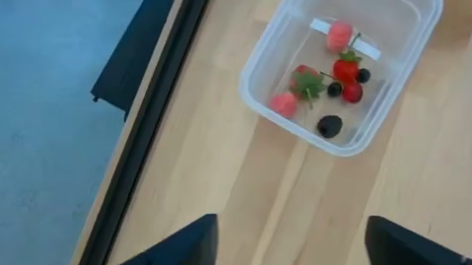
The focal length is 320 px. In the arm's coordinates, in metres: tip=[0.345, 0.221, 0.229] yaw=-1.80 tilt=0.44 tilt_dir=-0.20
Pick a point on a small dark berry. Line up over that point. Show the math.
Small dark berry: pixel (330, 124)
Going straight down, the gripper lands at: (277, 209)
Error right in the picture ≈ 0.058 m
Error up in the picture ≈ 0.092 m
Picture right, in the arm's axes = (cos(yaw), sin(yaw)) = (cos(-1.80), sin(-1.80)) = (-0.227, -0.974)
Picture up, in the arm's axes = (-sin(yaw), cos(yaw)) = (0.974, -0.227)
Move = error right * picture right + error up * picture up = 0.058 * (-0.227, -0.974) + 0.092 * (0.974, -0.227) = (0.076, -0.077) m
Target = tip + move = (0.345, 0.221) + (0.076, -0.077) = (0.421, 0.144) m
Distance to move = sqrt(0.076^2 + (-0.077)^2) = 0.108 m
Lined up before the move (within 0.02 m)? 0.108 >= 0.02, so no
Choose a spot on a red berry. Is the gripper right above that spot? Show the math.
Red berry: pixel (352, 94)
Going straight down, the gripper lands at: (277, 209)
Error right in the picture ≈ 0.083 m
Error up in the picture ≈ 0.125 m
Picture right, in the arm's axes = (cos(yaw), sin(yaw)) = (cos(-1.80), sin(-1.80)) = (-0.227, -0.974)
Picture up, in the arm's axes = (-sin(yaw), cos(yaw)) = (0.974, -0.227)
Move = error right * picture right + error up * picture up = 0.083 * (-0.227, -0.974) + 0.125 * (0.974, -0.227) = (0.103, -0.109) m
Target = tip + move = (0.345, 0.221) + (0.103, -0.109) = (0.448, 0.112) m
Distance to move = sqrt(0.103^2 + (-0.109)^2) = 0.150 m
Lined up (within 0.02 m)? 0.150 >= 0.02, so no
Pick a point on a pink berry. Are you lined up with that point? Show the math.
Pink berry: pixel (284, 100)
Going straight down, the gripper lands at: (277, 209)
Error right in the picture ≈ 0.008 m
Error up in the picture ≈ 0.118 m
Picture right, in the arm's axes = (cos(yaw), sin(yaw)) = (cos(-1.80), sin(-1.80)) = (-0.227, -0.974)
Picture up, in the arm's axes = (-sin(yaw), cos(yaw)) = (0.974, -0.227)
Move = error right * picture right + error up * picture up = 0.008 * (-0.227, -0.974) + 0.118 * (0.974, -0.227) = (0.113, -0.035) m
Target = tip + move = (0.345, 0.221) + (0.113, -0.035) = (0.458, 0.186) m
Distance to move = sqrt(0.113^2 + (-0.035)^2) = 0.118 m
Lined up (within 0.02 m)? 0.118 >= 0.02, so no
